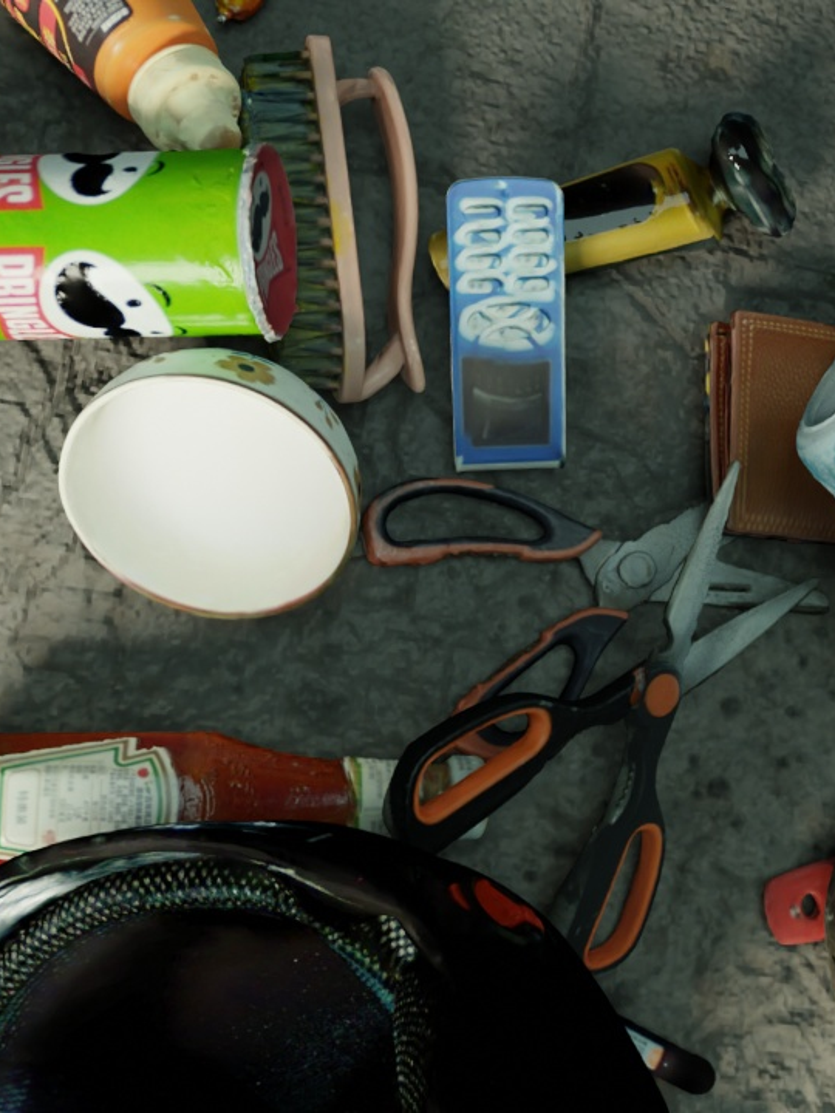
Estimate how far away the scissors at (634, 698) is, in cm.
58.6
